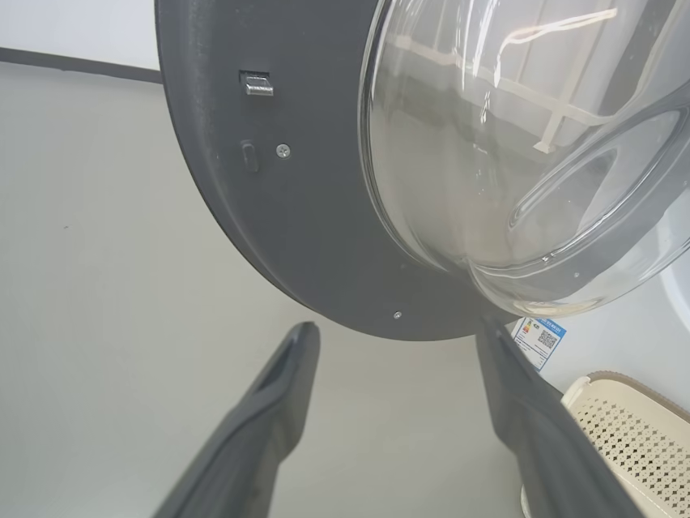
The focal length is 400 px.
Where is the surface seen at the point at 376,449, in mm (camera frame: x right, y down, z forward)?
(43, 249, 517)

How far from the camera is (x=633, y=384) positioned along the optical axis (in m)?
0.480

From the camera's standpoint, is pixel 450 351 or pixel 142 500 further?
pixel 450 351

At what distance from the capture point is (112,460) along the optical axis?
1.557 feet

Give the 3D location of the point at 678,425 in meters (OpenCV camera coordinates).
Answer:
(0.435, 0.222, 0.451)

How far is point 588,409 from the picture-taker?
52.3 cm

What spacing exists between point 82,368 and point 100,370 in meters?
0.021

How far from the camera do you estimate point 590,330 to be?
520mm

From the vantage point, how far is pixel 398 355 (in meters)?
0.638

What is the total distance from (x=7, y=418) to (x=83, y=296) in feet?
0.644

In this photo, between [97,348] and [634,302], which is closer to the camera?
[634,302]

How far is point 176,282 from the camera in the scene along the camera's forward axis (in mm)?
687

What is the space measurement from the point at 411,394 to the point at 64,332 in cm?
48.8

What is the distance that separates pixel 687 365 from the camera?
1.418 feet

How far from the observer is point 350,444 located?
520mm

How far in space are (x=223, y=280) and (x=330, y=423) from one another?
1.003ft

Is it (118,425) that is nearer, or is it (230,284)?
(118,425)
